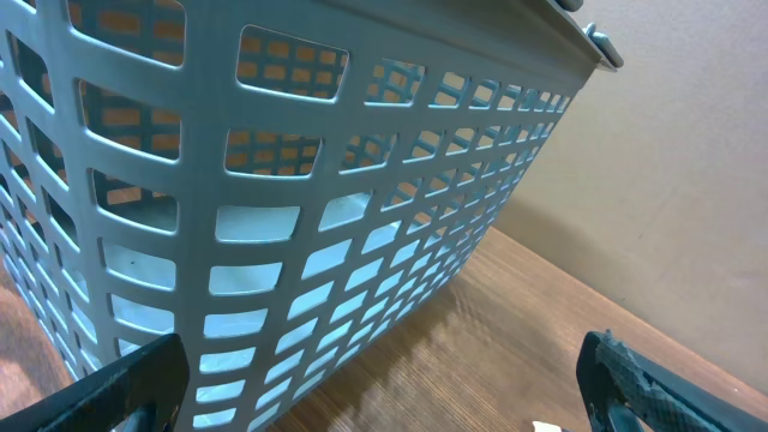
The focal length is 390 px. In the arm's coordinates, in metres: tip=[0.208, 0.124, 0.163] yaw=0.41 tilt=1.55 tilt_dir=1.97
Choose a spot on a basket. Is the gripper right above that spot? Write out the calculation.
Basket: at (300, 228)
Spot straight below the gripper: below the image
Error right in the image ≈ -0.029 m
Error up in the image ≈ 0.041 m
Image right, in the arm's axes = (cos(yaw), sin(yaw)) = (cos(0.41), sin(0.41)) = (0.917, 0.399)
Image up, in the arm's axes = (-sin(yaw), cos(yaw)) = (-0.399, 0.917)
Move = error right × image right + error up × image up = -0.029 × (0.917, 0.399) + 0.041 × (-0.399, 0.917) = (-0.043, 0.026) m
New position = tip + move = (0.208, 0.124) + (-0.043, 0.026) = (0.165, 0.150) m
Distance to move = √((-0.043)² + 0.026²) = 0.050 m
Lined up (within 0.02 m)? 0.050 ≥ 0.02, so no
